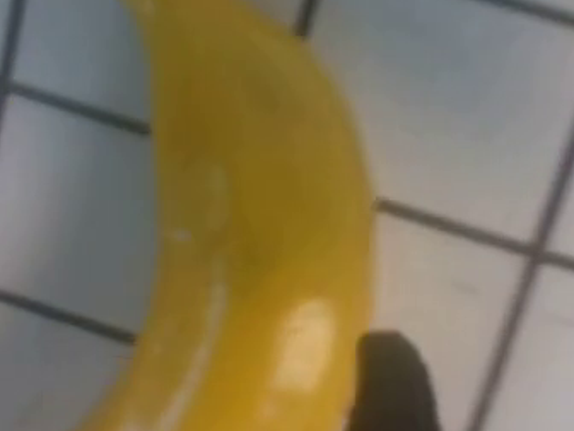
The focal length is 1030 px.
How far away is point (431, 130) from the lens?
17.9 cm

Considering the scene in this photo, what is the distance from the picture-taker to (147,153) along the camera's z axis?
18.4 cm

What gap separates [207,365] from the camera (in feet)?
0.51

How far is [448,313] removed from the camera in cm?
18.5

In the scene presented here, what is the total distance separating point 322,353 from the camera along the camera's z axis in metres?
0.16

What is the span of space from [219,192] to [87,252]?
4.4cm

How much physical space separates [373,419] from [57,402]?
0.12 m

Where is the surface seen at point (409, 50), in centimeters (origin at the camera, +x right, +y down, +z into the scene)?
(2.1, -2.8, 17.7)

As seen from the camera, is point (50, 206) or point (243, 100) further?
point (50, 206)

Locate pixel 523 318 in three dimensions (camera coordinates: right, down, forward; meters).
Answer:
(0.042, 0.018, 0.184)

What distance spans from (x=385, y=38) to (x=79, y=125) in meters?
0.06

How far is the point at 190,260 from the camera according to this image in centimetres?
15.8

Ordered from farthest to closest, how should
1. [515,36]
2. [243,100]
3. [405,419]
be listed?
1. [515,36]
2. [243,100]
3. [405,419]

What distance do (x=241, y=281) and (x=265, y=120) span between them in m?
0.02

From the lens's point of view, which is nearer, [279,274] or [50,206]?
[279,274]

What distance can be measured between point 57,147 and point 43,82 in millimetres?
12

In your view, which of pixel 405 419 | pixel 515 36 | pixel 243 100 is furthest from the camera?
pixel 515 36

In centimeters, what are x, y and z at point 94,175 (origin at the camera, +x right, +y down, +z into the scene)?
(-3.5, -0.7, 18.6)

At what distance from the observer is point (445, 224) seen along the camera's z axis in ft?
0.59

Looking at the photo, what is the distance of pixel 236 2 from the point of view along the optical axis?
163 mm

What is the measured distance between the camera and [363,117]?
0.18m

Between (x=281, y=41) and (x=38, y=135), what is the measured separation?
0.05 meters

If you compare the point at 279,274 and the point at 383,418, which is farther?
the point at 279,274
